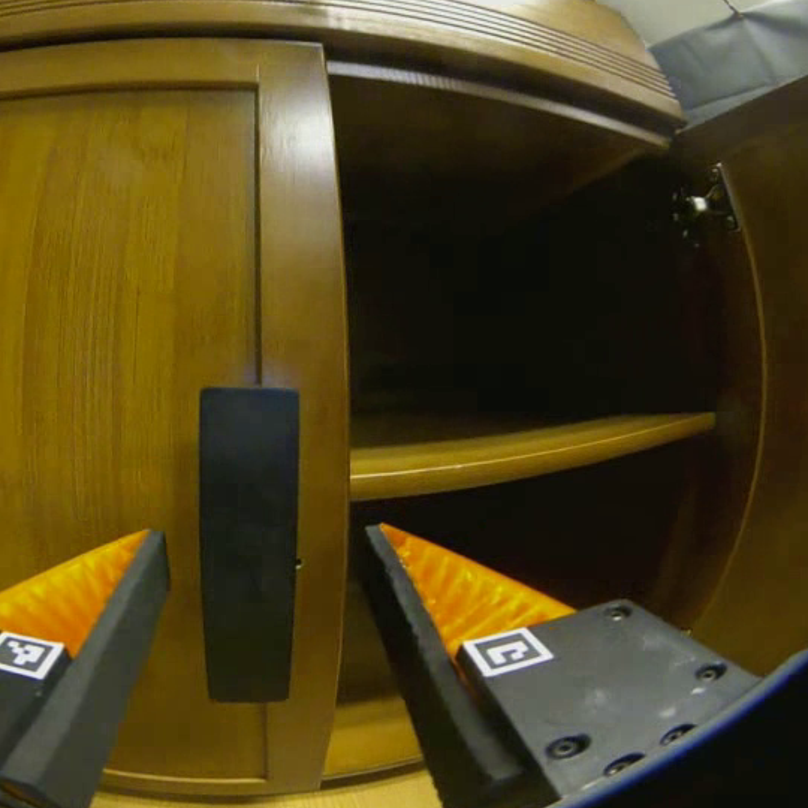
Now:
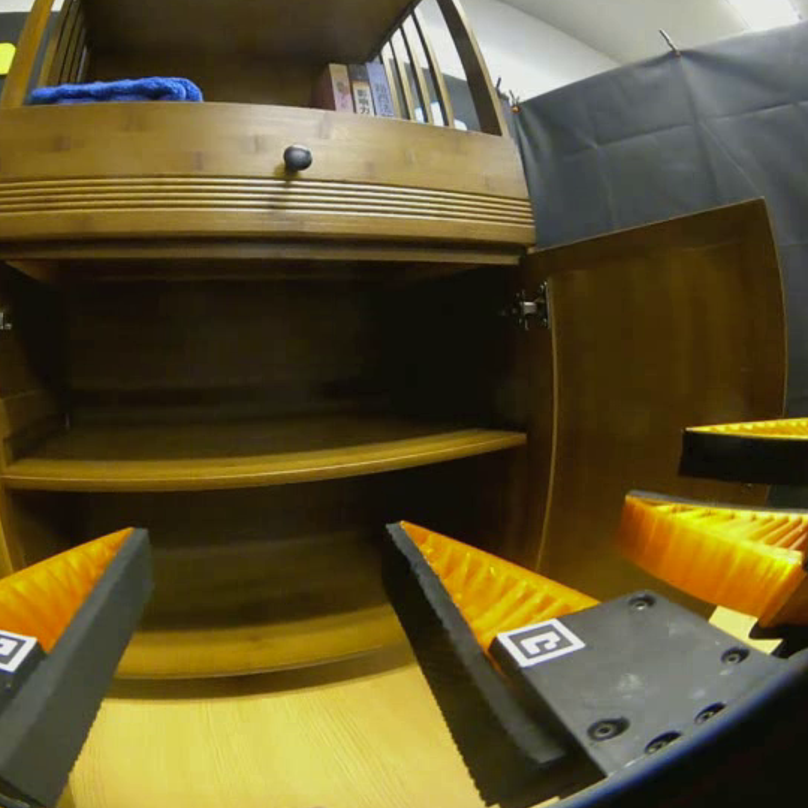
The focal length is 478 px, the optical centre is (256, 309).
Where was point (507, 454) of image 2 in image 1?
[683, 453]
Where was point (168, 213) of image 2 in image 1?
[114, 7]
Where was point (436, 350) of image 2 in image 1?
[543, 315]
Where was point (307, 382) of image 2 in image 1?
[357, 370]
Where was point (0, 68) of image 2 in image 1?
hidden
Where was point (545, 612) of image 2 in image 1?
on the gripper
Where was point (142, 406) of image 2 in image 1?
hidden
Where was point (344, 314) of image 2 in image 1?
[408, 279]
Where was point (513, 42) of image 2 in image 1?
hidden
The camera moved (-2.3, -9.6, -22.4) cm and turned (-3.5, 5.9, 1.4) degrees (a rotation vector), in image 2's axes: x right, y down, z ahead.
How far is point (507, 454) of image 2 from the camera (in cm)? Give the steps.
In image 1: (683, 453)
Lens distortion: too large to triangulate
Estimated depth ≈ 49.8 cm
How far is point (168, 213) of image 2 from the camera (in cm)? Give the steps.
In image 1: (114, 7)
Lens distortion: too large to triangulate
Estimated depth ≈ 40.3 cm
